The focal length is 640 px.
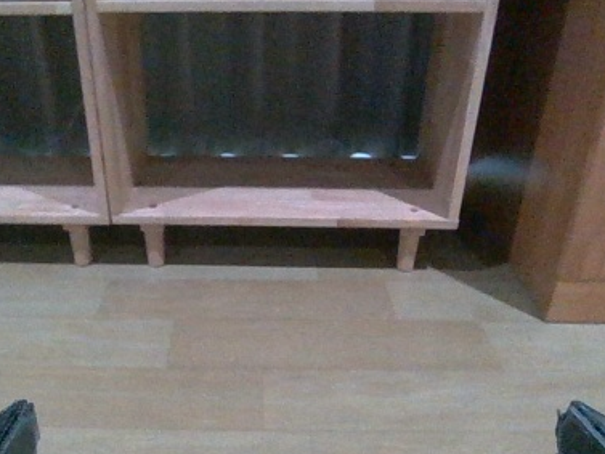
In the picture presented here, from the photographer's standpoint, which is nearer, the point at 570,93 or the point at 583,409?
the point at 583,409

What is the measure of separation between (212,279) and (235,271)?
47 mm

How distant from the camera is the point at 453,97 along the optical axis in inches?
45.19

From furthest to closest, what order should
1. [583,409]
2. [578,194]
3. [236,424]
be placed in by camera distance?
[578,194] → [236,424] → [583,409]

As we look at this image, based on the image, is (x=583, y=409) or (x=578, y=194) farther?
(x=578, y=194)

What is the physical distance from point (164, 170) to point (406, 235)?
0.516 metres

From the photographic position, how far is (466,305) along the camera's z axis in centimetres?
106.9

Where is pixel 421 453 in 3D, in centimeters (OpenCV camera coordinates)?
(14.6, 28.0, 78.3)

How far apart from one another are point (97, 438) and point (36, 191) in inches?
24.94

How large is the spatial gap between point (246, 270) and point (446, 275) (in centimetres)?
35.4

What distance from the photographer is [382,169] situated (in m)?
1.390

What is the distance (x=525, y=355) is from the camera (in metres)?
0.961

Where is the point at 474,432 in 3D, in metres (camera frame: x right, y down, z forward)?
(0.219, 0.264, 0.820)

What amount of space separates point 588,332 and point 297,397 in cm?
47.1

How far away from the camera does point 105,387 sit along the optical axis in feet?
2.784

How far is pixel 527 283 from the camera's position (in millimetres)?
1140

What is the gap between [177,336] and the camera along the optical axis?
0.956 meters

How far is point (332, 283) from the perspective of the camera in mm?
1114

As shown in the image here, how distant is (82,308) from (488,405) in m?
0.629

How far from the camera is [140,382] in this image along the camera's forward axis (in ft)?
2.824

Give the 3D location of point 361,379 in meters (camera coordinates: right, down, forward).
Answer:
(0.083, 0.216, 0.900)

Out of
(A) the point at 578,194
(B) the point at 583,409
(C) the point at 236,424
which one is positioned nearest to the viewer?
(B) the point at 583,409

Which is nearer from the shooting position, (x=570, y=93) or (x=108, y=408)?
(x=108, y=408)
